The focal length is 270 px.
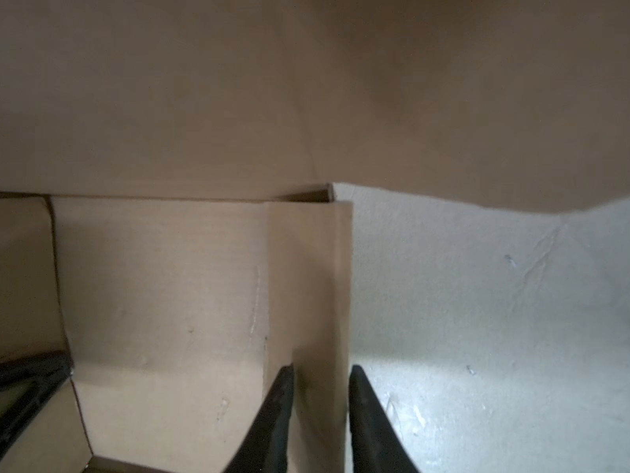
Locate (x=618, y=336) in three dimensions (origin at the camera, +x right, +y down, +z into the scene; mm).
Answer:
(136, 42, 116)

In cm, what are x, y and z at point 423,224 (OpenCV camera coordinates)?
(5.5, -0.6, 13.3)

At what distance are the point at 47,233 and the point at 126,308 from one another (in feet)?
0.180

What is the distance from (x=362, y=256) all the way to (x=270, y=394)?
0.256 ft

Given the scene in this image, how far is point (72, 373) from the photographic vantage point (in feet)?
0.513

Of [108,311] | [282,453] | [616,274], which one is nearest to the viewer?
[282,453]

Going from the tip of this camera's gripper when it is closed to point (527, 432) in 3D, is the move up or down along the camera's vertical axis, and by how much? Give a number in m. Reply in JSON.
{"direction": "down", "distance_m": 0.036}

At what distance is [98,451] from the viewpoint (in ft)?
0.521

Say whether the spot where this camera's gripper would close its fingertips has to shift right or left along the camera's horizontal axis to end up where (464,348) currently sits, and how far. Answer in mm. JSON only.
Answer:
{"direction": "right", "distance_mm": 72}

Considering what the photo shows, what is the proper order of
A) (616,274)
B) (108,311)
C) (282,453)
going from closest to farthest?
(282,453), (616,274), (108,311)

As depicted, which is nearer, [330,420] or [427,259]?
[330,420]

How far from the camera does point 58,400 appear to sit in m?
0.147

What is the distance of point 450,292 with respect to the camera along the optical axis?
13.0 centimetres

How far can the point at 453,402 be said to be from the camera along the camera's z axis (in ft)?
0.423

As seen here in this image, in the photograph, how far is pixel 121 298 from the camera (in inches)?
5.84

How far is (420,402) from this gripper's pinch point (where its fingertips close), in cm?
6.9

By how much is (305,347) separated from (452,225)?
0.089 metres

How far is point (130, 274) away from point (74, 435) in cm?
9.2

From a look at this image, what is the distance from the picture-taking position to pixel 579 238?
0.120 m

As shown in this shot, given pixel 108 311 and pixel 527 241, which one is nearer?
pixel 527 241

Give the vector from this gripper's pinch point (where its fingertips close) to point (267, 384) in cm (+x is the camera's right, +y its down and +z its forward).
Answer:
(-2.5, 2.0, 4.0)

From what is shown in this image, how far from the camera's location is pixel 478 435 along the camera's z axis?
0.126 meters

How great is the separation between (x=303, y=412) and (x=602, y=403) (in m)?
0.135

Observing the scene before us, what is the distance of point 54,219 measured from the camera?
0.148 meters

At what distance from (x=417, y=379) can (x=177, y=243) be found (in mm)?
138

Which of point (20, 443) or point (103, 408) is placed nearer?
point (20, 443)

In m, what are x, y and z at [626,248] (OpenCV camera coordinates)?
(0.140, 0.005, 0.117)
